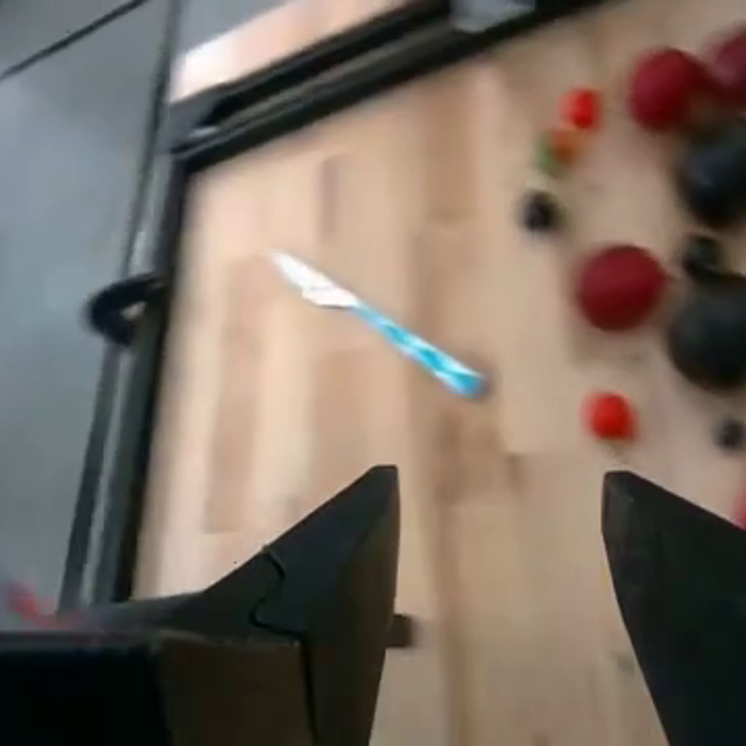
If you stood in front of the camera facing into its lens, which hand would be on the side of the dark berry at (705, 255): right or left?
left
If the wrist camera were remounted upside down, on which side of the gripper would the dark berry show up in its photos, left or right?
left
